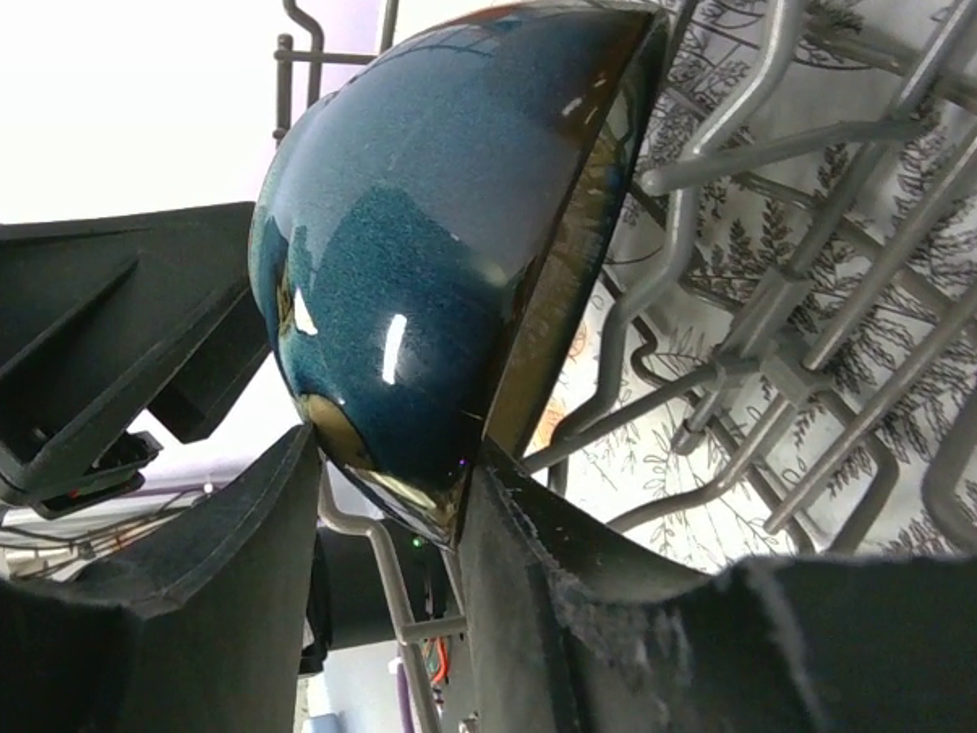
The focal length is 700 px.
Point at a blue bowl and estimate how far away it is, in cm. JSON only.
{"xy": [451, 169], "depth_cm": 10.8}
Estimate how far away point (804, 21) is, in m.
0.15
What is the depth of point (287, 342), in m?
0.13
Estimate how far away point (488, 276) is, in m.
0.10
